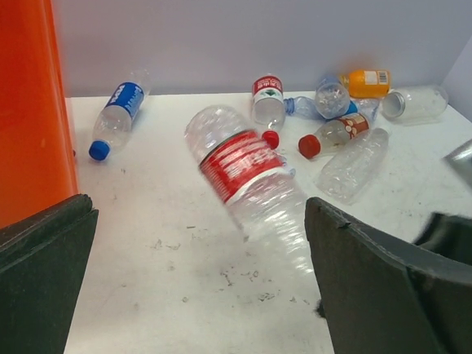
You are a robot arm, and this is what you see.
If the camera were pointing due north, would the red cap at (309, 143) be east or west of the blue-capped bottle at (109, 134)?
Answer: east
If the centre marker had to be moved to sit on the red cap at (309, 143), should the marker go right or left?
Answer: right
